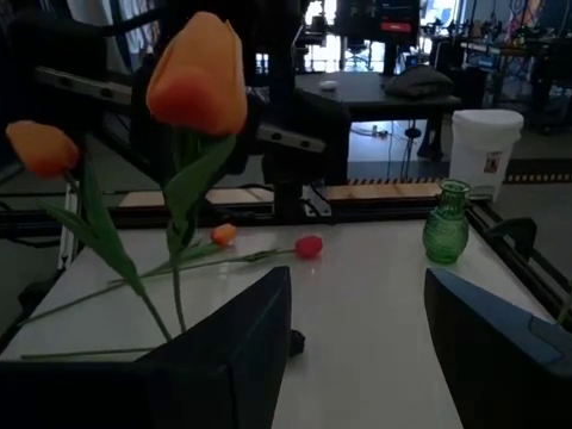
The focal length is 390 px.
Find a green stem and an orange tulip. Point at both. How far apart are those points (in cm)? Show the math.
Green stem: pixel (113, 350), depth: about 47.0 cm
Orange tulip: pixel (196, 89), depth: about 12.8 cm
Difference in the image plane: about 29.9 cm
Depth difference = 47.0 - 12.8 = 34.2 cm
Total distance = sqrt(difference in the image plane^2 + depth difference^2) = sqrt(29.9^2 + 34.2^2) = 45.4 cm
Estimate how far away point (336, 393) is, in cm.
42.5
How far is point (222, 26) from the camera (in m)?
0.14
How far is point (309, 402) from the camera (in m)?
0.41
